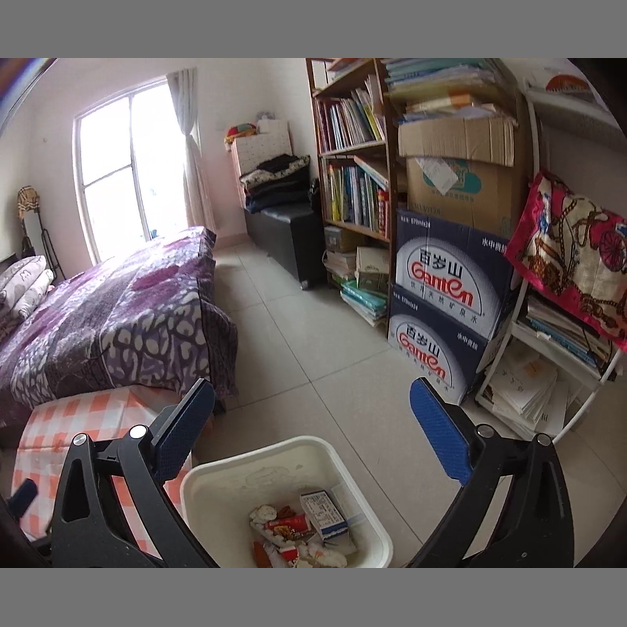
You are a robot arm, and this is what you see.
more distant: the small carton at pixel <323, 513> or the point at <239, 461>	The small carton at pixel <323, 513>.
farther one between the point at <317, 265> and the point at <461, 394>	The point at <317, 265>.
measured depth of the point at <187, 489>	23 centimetres.
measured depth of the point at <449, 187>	43 centimetres.
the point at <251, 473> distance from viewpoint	29 centimetres.
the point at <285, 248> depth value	121 centimetres.
